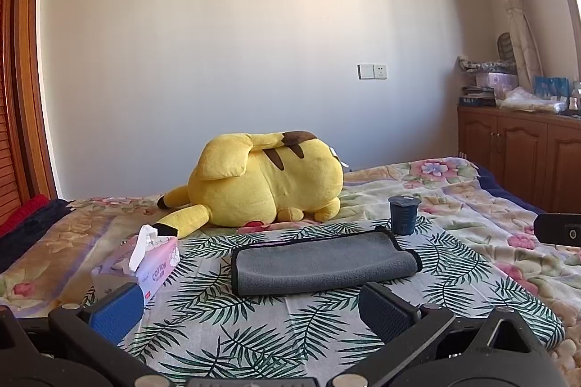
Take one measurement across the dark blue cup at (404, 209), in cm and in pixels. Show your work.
Actual size ≈ 8.1 cm
Edge pixels: (404, 195), (404, 236)
Size in the image = 236 − 195 = 41 px
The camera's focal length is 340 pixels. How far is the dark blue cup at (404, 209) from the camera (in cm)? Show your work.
Depth = focal length × actual size / size in the image = 340 × 8.1 / 41 = 67.2 cm
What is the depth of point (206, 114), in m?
1.748
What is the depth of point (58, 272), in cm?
57.7
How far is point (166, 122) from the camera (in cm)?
175.3
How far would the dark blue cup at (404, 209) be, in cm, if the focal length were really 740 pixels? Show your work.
Depth = focal length × actual size / size in the image = 740 × 8.1 / 41 = 146.2 cm
